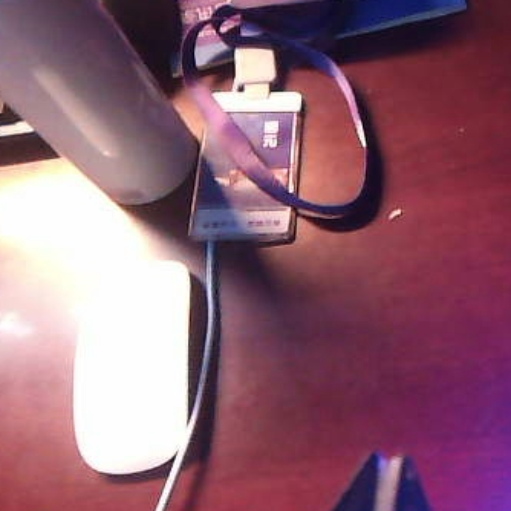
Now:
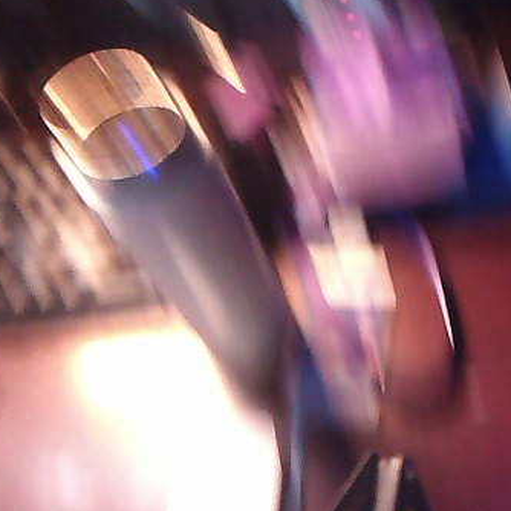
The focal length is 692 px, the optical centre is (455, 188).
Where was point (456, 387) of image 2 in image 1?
[373, 209]
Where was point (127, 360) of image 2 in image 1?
[3, 193]
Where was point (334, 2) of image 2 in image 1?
out of view
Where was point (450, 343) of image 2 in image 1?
[365, 165]
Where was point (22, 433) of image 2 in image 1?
out of view
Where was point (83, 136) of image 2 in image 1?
out of view
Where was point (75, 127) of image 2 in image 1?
out of view
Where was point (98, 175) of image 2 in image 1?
out of view
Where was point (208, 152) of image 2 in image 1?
out of view
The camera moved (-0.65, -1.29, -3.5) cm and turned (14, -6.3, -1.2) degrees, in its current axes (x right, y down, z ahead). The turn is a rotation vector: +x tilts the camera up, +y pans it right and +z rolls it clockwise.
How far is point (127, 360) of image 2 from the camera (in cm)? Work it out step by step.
Match in image 1: (3, 193)
Lens distortion: small
Corrected for the turn = (3, 193) rotated by (-14, 6.3, 1.2) degrees = (92, 352)
Parallax in x = 92 - 127 = -35 px
Pixels from centre = 92 - 455 = -363 px
Depth = (focal length × move right - pixels from centre × move ahead) / parallax = (692 × (-0.65) - (-363) × (-3.5)) / (-35) = (-449.8 - 1270.5) / (-35) = -1720.3 / (-35) = 49.2 cm
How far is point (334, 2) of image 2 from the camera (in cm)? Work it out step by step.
Match in image 1: out of view, so can't triangulate
Depth by eye ≈ 71.0 cm
